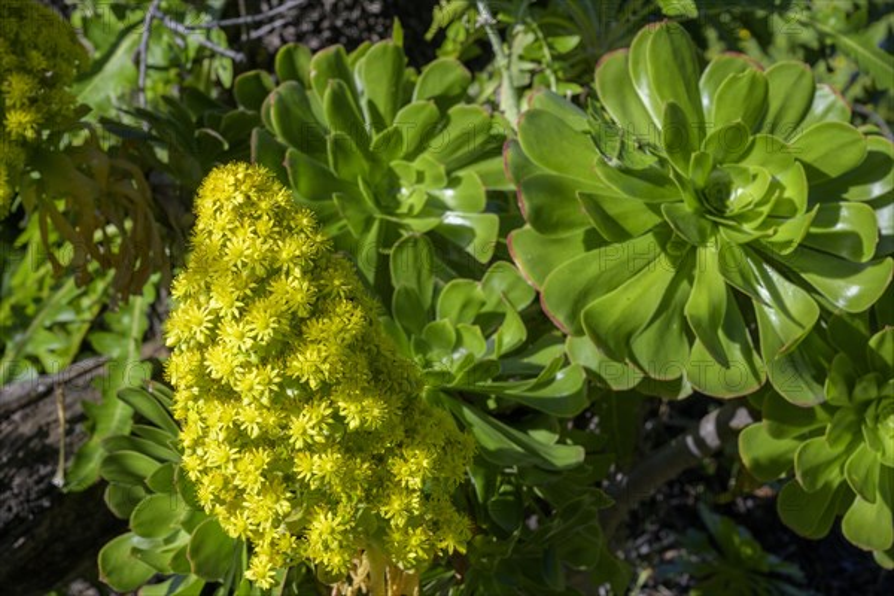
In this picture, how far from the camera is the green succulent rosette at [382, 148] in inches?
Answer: Looks like 33.5 inches.
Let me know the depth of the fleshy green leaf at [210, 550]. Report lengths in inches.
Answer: It's roughly 28.9 inches from the lens.
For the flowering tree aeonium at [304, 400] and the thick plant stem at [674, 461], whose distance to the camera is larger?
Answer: The thick plant stem is further away.
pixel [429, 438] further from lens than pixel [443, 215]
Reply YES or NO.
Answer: NO
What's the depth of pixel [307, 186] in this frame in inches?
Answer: 33.0 inches or so.
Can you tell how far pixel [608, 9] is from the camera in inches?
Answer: It's about 39.5 inches away.
